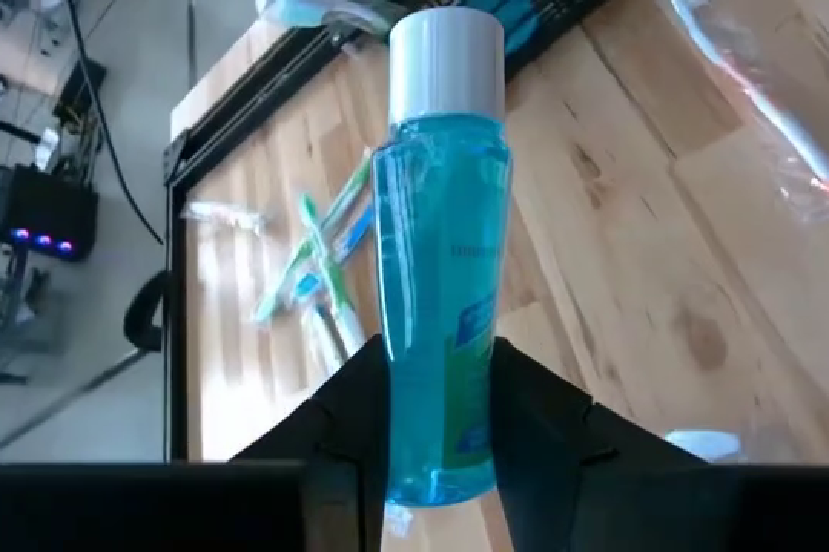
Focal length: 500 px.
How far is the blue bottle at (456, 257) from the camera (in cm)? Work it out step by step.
Real size ≈ 2.3 cm
Opposite edges: (376, 257), (502, 257)
Apparent size = 502 − 376 = 126 px
Distance = focal length × real size ÷ apparent size = 500 × 2.3 ÷ 126 = 9.1 cm
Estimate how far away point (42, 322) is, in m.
3.20
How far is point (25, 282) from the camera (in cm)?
312.9
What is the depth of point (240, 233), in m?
0.55
